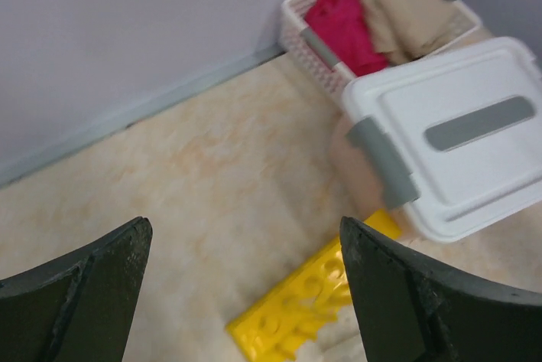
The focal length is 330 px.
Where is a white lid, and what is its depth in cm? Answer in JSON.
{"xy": [482, 176], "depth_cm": 36.4}
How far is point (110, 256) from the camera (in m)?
0.10
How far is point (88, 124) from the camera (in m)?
0.50
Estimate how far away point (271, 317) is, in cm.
35.2
